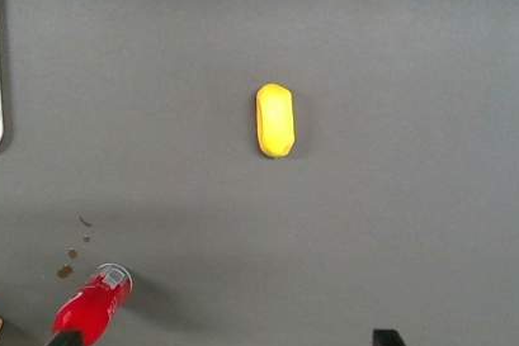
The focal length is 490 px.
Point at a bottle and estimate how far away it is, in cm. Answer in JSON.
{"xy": [88, 313], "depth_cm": 50.7}
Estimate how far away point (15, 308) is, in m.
0.640
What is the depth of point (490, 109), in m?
0.575
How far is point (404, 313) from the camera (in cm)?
63.0
